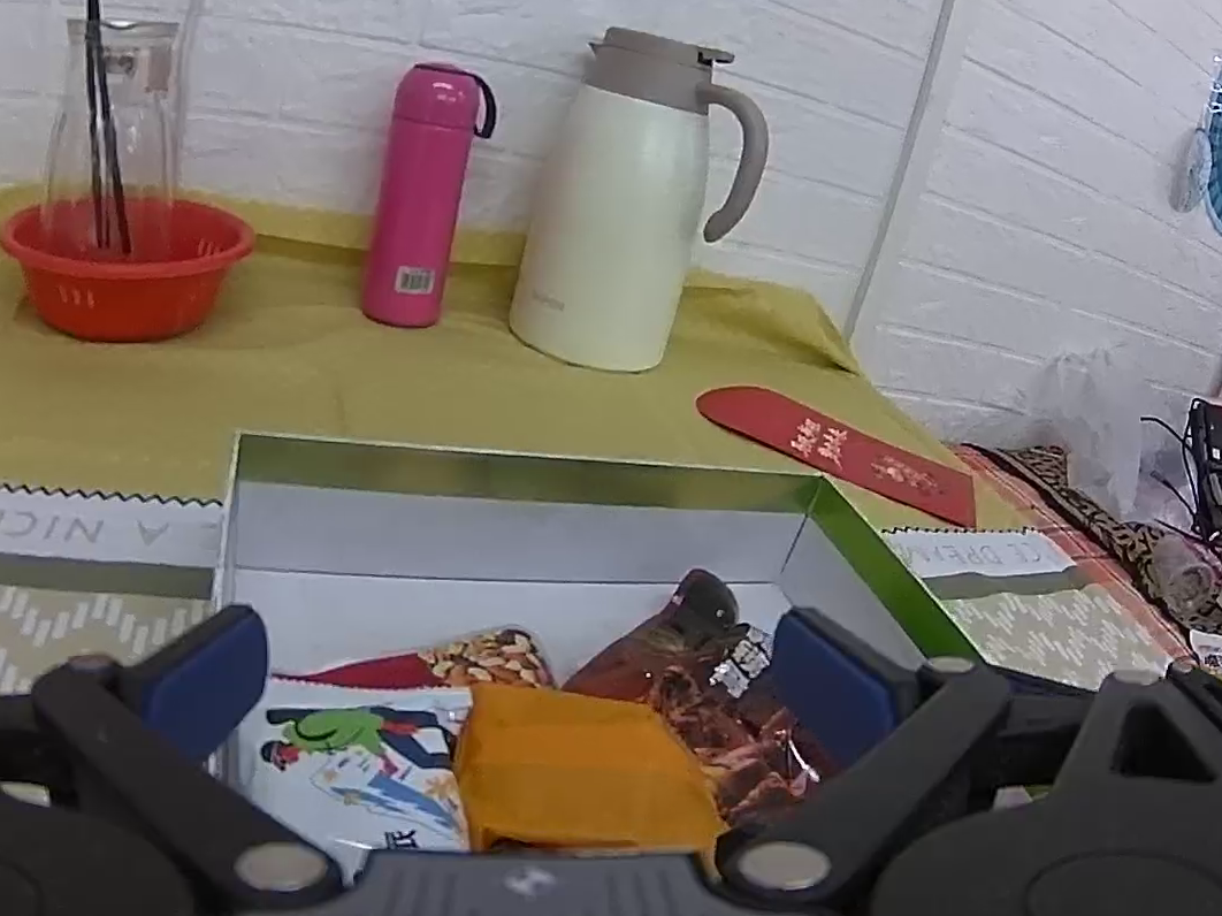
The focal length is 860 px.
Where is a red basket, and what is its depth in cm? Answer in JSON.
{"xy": [91, 300], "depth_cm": 48.7}
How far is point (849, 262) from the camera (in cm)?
82.5
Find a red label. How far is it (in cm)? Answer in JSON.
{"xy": [762, 414], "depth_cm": 64.3}
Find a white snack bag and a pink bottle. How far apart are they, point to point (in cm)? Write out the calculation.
White snack bag: at (352, 768), depth ≈ 23.0 cm
Pink bottle: at (436, 123), depth ≈ 59.4 cm
Gap in the image plane ≈ 31.1 cm
Depth gap = 59.4 - 23.0 = 36.4 cm
Distance = √(gap in the image plane² + depth gap²) = √(31.1² + 36.4²) = 47.9 cm
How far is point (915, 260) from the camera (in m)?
0.84
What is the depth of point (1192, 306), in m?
1.00
